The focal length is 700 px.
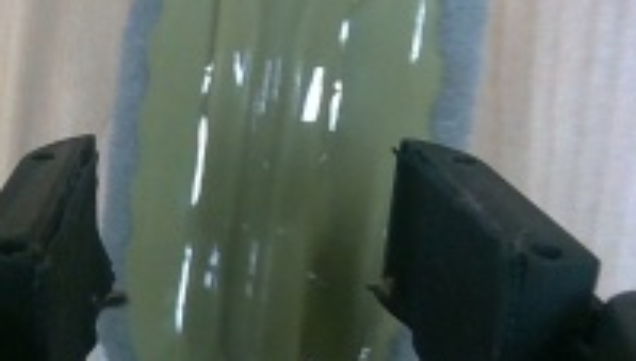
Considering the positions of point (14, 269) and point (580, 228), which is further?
point (580, 228)

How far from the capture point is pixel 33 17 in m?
0.205

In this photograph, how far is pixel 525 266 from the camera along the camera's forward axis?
0.078 metres

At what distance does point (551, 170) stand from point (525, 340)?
0.110m

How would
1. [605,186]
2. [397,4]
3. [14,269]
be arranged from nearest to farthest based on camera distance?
[14,269] → [397,4] → [605,186]

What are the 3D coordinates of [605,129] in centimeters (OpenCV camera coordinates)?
(6.7, -1.2, 18.0)

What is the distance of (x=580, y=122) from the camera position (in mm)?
181

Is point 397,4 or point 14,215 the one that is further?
point 397,4

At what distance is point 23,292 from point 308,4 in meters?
0.058

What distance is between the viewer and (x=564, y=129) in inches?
7.16

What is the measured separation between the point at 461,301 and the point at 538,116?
4.19 inches

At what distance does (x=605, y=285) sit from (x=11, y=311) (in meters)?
0.151

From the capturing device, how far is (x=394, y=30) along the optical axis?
12.7cm

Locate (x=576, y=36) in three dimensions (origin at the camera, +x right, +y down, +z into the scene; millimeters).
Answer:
(60, -34, 180)

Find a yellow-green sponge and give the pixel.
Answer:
[289,158]

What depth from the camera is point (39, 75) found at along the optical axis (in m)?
0.206

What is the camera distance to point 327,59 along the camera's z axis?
11.7cm

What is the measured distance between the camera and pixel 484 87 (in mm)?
184
